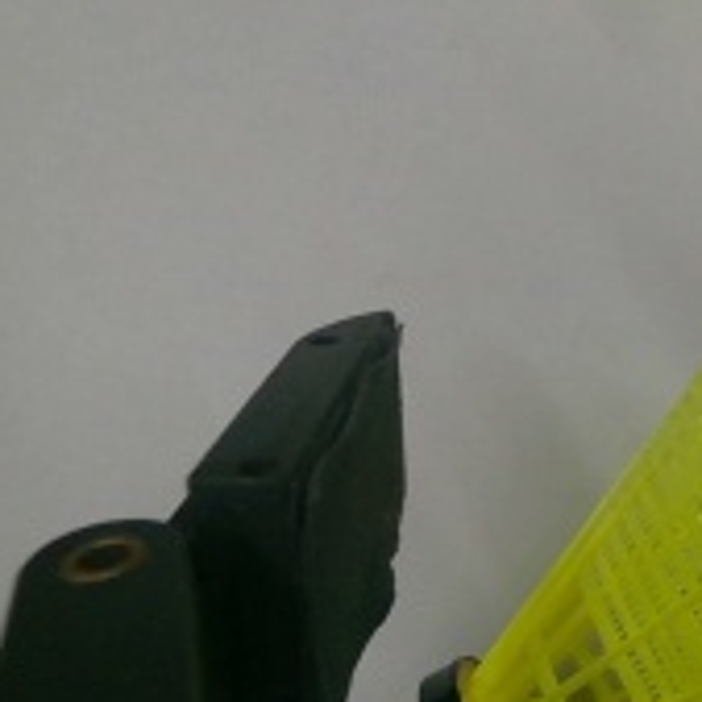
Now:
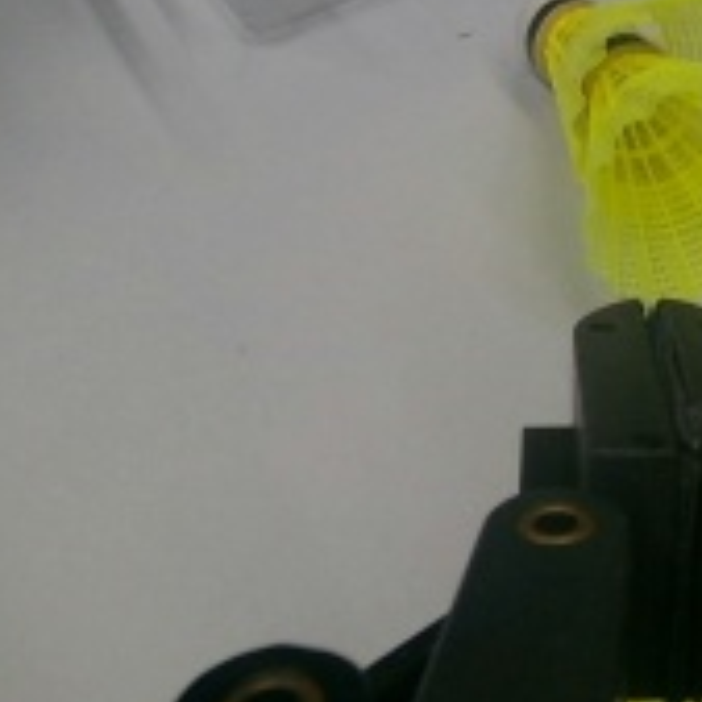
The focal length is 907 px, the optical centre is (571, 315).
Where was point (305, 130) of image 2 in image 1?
out of view
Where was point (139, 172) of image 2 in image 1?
out of view
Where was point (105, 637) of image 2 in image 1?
[66, 228]
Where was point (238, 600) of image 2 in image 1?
[214, 200]
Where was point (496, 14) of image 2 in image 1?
out of view
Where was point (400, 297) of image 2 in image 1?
out of view
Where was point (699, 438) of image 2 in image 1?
on the gripper
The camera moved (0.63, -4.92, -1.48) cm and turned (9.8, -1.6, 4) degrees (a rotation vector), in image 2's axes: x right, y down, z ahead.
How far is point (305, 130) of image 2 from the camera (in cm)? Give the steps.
Match in image 1: out of view, so can't triangulate
Depth by eye ≈ 27.8 cm
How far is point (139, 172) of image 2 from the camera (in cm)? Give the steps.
Match in image 1: out of view, so can't triangulate
Depth by eye ≈ 27.0 cm
